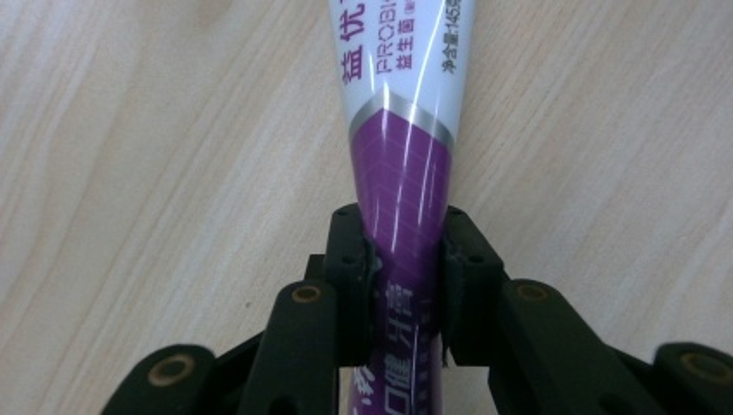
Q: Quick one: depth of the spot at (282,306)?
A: About 0.064 m
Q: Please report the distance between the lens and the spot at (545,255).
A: About 0.112 m
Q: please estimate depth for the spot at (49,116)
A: About 0.125 m
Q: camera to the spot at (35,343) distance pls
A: About 0.129 m
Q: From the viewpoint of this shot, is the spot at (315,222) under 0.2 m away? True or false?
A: True
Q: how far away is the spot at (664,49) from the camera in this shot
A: About 0.107 m
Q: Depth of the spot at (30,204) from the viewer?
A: About 0.127 m
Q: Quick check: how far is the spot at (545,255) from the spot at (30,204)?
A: About 0.170 m
